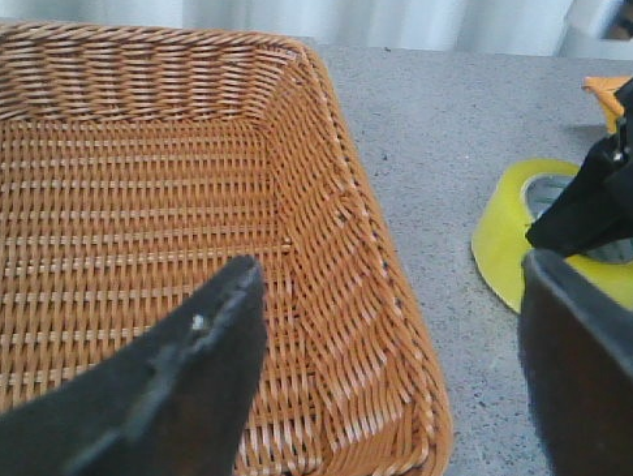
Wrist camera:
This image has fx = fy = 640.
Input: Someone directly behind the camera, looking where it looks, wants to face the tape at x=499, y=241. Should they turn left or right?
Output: right
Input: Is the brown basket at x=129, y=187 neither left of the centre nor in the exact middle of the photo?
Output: no
